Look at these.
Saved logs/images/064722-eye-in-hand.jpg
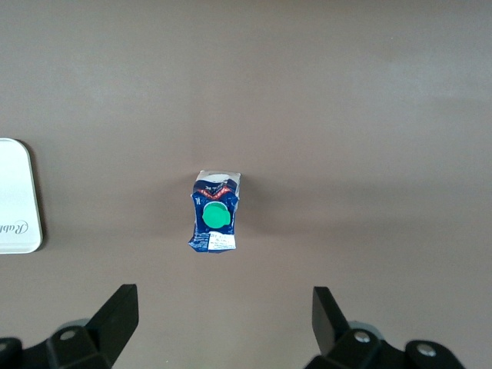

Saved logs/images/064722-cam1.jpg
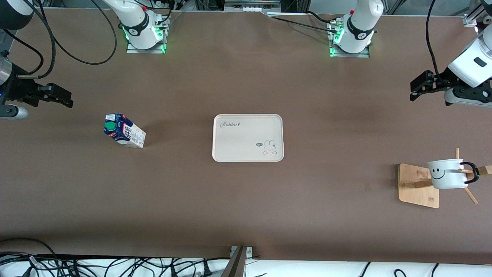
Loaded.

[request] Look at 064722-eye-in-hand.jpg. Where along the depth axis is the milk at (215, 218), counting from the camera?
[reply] 374 mm
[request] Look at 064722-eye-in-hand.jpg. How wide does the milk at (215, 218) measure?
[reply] 52 mm
